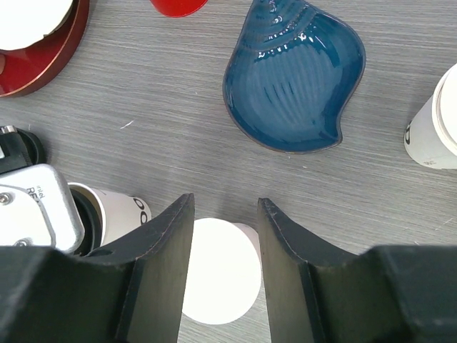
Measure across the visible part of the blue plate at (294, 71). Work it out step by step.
True span ≈ 14.6 cm
Edge pixels: (231, 56), (351, 95)
Span in pixels = √((351 - 231)² + (95 - 56)²) = 126 px
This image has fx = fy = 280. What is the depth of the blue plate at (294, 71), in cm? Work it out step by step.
Distance = focal length · true span / span in pixels = 280 · 14.6 / 126 = 32.4 cm
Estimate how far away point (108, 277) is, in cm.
4.7
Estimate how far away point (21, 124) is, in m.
0.46
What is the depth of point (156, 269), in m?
0.07
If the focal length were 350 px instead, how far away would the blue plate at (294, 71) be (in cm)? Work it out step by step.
Distance = focal length · true span / span in pixels = 350 · 14.6 / 126 = 40.6 cm
